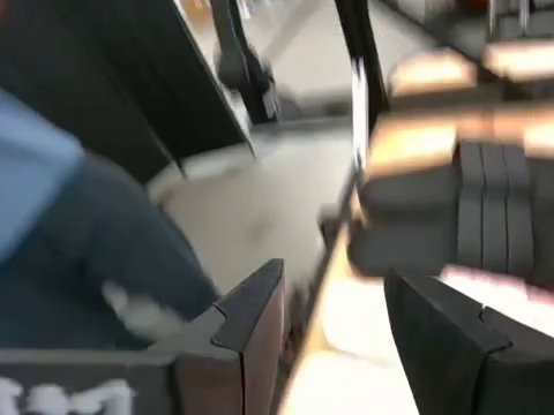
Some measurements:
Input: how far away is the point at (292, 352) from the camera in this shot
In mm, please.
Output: 403 mm
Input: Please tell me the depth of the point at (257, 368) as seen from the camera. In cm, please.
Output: 7.0 cm
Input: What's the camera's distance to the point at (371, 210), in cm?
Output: 47.2 cm
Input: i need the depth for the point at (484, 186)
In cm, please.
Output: 39.6 cm
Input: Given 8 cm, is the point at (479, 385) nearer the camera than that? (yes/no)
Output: Yes
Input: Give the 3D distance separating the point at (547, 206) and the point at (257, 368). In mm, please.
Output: 412 mm
